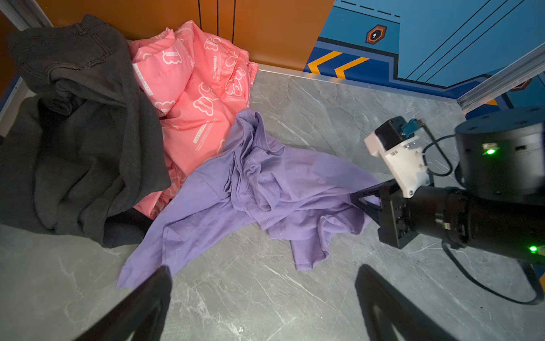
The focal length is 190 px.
What's the additional depth of the spot at pixel [363, 37] compared with the dark grey-black garment at [82, 133] (inches)? No need to be exact.

About 8 inches

Please report the distance between the lens and the spot at pixel [153, 194]. Use inches. No need to be exact.

About 11 inches

For this image, is the camera closer to the spot at pixel [255, 160] or not, when compared with the spot at pixel [436, 271]?

Yes

Which sits further from the lens, the spot at pixel [81, 322] or the spot at pixel [343, 290]?

The spot at pixel [343, 290]

Camera distance of the cloth at [265, 183] (inches)? No need to be exact.

About 13 inches

I'm wondering how far the cloth at [265, 183] is from the dark grey-black garment at [82, 133]. Use inches. No need to be exact.

About 11 inches

How far apart, point to point, are the spot at pixel [175, 84] and the spot at pixel [363, 37] (inches)? No need to be exact.

About 18 inches

